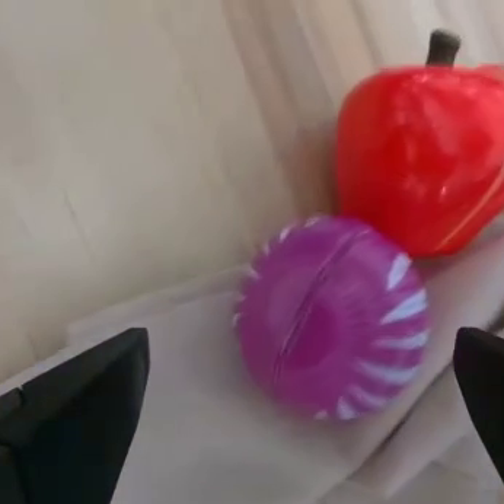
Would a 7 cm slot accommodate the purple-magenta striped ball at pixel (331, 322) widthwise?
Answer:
Yes.
